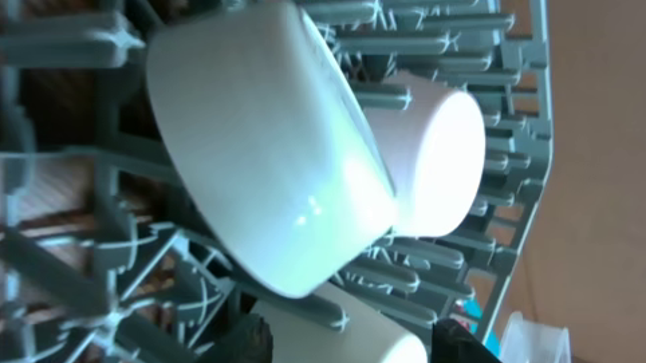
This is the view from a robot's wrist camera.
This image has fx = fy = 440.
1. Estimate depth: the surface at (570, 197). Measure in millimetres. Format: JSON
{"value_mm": 672}
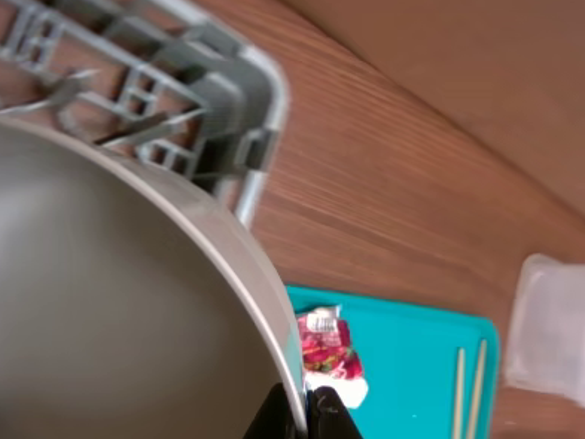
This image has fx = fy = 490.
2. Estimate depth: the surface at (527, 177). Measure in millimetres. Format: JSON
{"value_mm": 676}
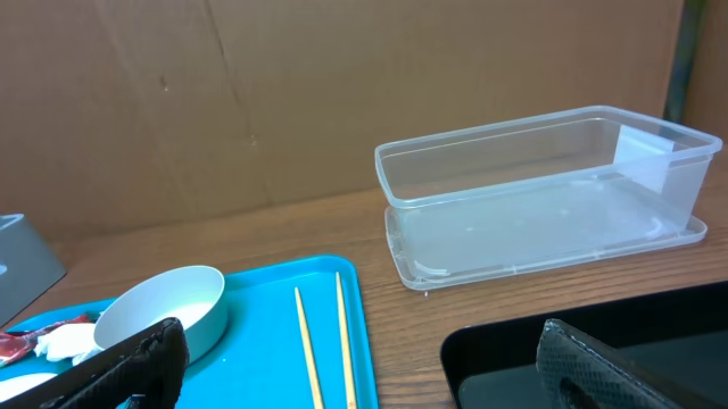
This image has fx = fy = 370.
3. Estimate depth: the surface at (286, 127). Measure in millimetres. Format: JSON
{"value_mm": 585}
